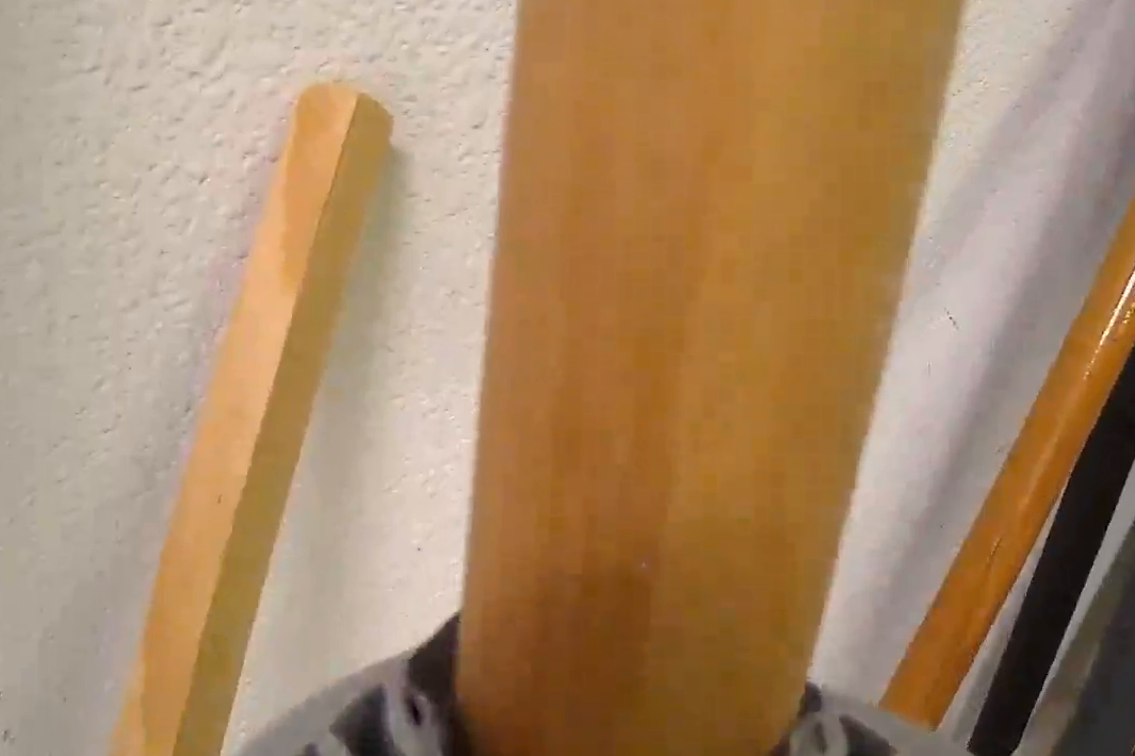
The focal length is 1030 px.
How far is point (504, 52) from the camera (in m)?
0.298
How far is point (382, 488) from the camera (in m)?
0.348
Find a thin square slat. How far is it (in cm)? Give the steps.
Location: (252, 453)
Edges: (192, 438), (297, 467)
Span in the image = sqrt((297 - 192)^2 + (467 - 438)^2) = 109 px
Real span: about 2.6 cm
Distance = focal length * real span / span in the image = 1030 * 2.6 / 109 = 24.6 cm
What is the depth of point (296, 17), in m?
0.262
